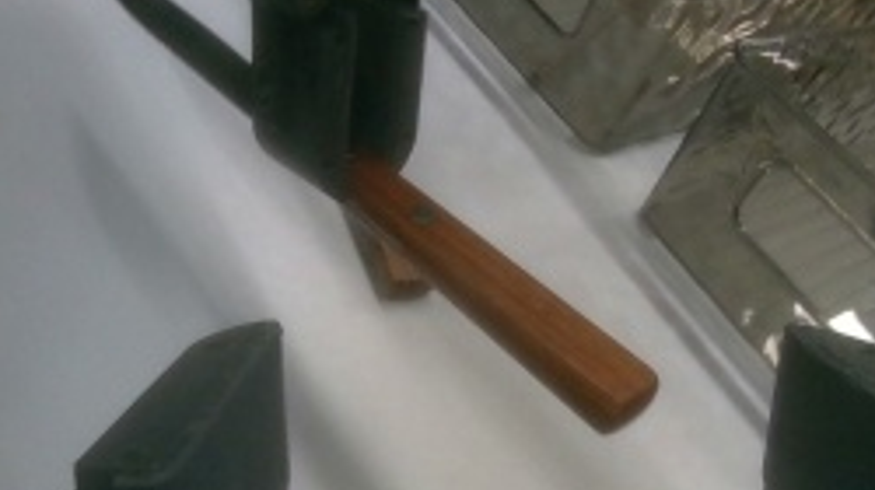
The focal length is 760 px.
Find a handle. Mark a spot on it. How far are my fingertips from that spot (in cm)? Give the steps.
Where the fingertips would meet: at (517, 377), depth ≈ 11.2 cm
Handle: at (603, 383), depth ≈ 14.2 cm
Forward = object depth - fingertip depth = 14.2 - 11.2 = 3.0 cm
Right of the fingertips ≈ 1.9 cm
Down from the fingertips ≈ 0.3 cm
Distance = √(forward² + right² + down²) = √(3.0² + 1.9² + 0.3²) = 3.6 cm
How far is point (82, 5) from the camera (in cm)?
28.4
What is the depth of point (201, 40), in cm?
19.0
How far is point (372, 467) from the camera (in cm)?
20.6
